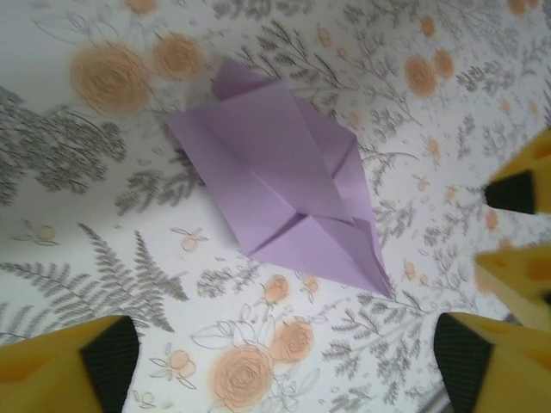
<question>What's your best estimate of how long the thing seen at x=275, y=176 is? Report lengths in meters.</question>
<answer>Somewhere around 0.184 m.</answer>
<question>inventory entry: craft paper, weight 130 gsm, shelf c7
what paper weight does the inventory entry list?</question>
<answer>130 gsm</answer>
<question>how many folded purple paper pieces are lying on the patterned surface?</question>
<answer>just one</answer>
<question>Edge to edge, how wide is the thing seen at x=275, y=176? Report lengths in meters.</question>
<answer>I'd estimate 0.108 m.</answer>
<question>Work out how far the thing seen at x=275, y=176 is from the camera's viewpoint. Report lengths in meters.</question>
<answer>About 0.222 m from the camera.</answer>
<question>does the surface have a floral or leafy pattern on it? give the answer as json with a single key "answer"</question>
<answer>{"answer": "yes"}</answer>
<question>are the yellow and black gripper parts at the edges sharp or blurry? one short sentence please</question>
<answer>they look blurry and out of focus.</answer>
